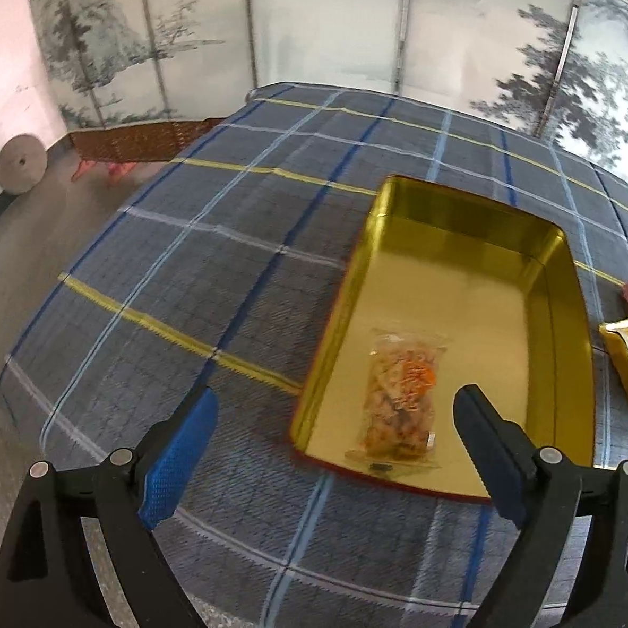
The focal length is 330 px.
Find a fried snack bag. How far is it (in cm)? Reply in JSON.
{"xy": [403, 360], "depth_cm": 19.6}
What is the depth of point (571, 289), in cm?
21.0
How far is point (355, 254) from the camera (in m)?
0.210
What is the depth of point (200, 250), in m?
0.277
